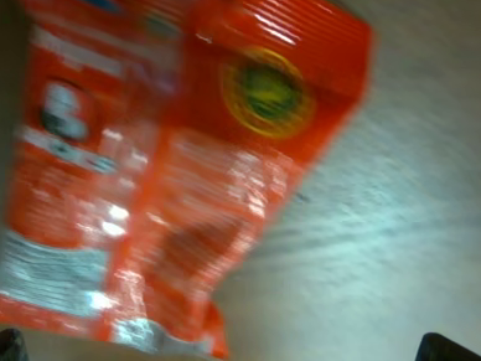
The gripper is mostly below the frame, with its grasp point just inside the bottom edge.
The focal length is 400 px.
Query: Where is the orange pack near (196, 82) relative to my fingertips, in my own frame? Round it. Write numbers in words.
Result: Left one centimetre, up six centimetres, forward five centimetres
